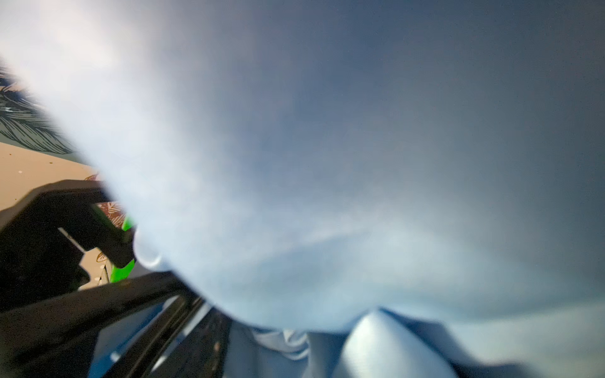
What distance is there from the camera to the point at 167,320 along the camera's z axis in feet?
0.300

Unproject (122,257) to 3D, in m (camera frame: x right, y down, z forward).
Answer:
(-0.140, 0.051, 0.163)

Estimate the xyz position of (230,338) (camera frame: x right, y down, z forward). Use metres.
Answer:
(-0.031, 0.060, 0.089)

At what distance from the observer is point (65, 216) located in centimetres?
13.7

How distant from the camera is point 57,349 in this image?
0.066 meters

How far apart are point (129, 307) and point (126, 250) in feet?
0.354

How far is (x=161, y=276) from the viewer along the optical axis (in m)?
0.088

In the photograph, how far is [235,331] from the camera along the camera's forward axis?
89 mm

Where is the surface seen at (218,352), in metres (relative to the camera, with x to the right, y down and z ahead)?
(-0.033, 0.060, 0.082)

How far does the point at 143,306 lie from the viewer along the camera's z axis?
0.084 metres

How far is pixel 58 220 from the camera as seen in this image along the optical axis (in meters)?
0.136

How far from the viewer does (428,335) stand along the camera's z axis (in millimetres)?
69

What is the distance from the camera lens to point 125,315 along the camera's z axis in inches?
3.14

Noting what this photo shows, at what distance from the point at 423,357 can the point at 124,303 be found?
0.338 feet
